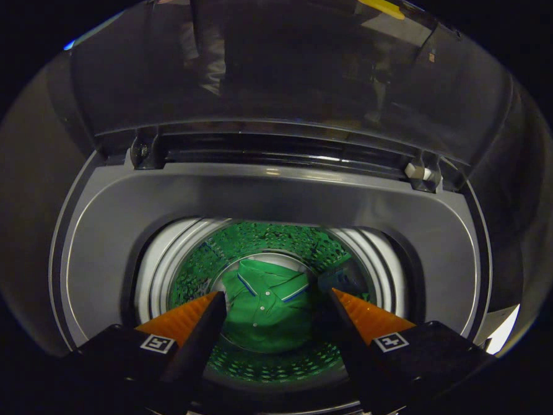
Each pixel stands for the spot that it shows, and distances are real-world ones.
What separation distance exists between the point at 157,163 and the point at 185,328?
0.129 metres

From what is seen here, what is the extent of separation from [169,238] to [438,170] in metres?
0.261

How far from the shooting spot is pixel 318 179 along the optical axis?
0.128 meters

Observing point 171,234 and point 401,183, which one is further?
point 171,234

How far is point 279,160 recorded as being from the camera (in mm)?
152

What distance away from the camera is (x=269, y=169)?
0.128 metres

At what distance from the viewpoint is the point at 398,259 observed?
189mm

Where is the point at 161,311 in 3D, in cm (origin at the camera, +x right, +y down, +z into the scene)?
(-11.8, 12.0, 15.7)

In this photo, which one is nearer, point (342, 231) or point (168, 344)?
point (168, 344)

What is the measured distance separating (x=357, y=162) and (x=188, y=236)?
0.175 metres

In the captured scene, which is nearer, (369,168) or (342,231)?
(369,168)

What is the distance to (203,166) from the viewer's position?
0.416ft

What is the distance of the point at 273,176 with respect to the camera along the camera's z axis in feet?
0.415

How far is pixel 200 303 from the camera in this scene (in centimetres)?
12.3

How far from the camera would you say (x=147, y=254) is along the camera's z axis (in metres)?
0.169

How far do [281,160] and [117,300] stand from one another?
0.206 m

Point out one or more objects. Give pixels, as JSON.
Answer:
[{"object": "green shirt", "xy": [266, 313]}, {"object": "washing machine", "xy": [272, 201]}]

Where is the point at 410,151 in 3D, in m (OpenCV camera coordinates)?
(0.111, -0.055, 0.136)
